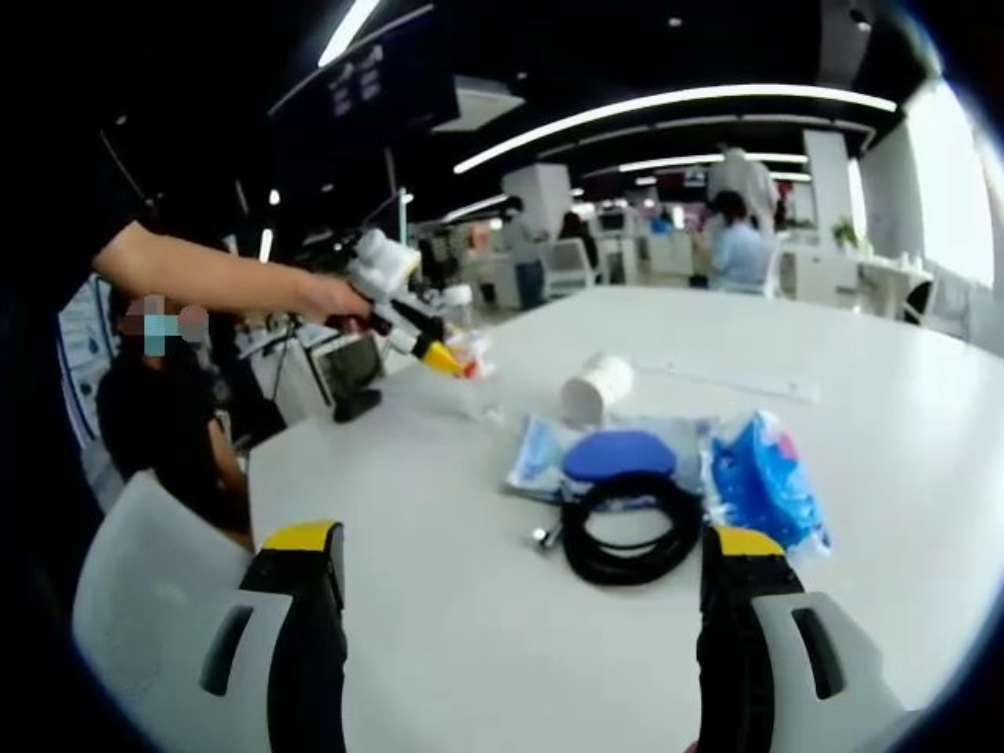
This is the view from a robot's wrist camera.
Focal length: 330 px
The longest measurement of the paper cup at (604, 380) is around 9.6 cm.
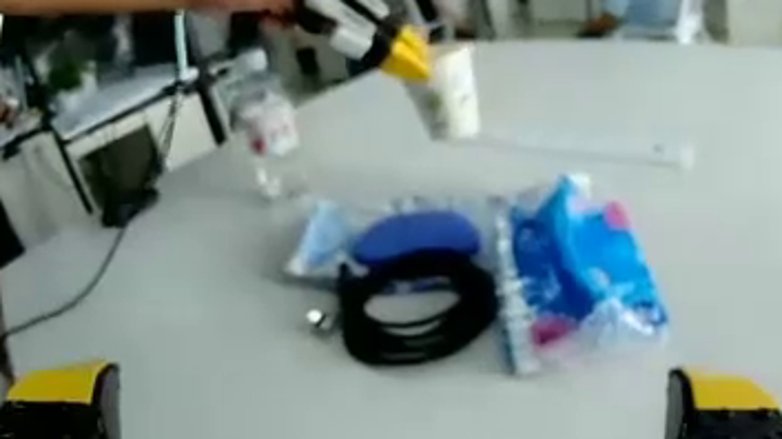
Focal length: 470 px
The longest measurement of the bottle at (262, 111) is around 16.7 cm.
